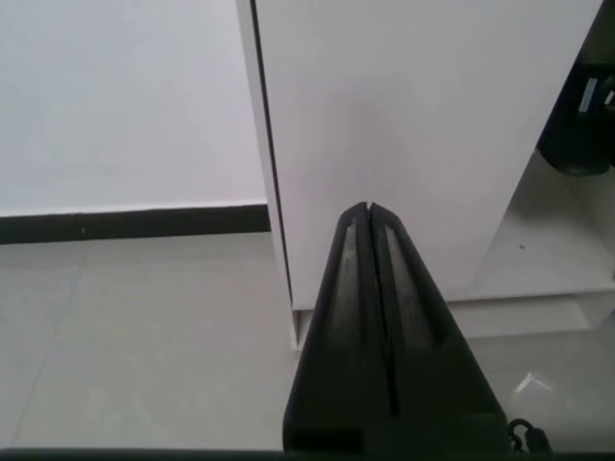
How much distance separates the camera from the pale tiled floor at pixel 94,346?
A) 56.2 cm B) 30.2 cm C) 104.8 cm
A) 56.2 cm
Estimate the distance between the camera and point 96,103.
A) 50.2 cm B) 30.1 cm
A) 50.2 cm
Distance, the pale tiled floor at pixel 94,346 to point 308,234?
A) 19.1 cm B) 37.8 cm C) 9.7 cm
B) 37.8 cm
What's the depth of point 467,282 in this frame?
A) 24.1 cm B) 42.8 cm
B) 42.8 cm
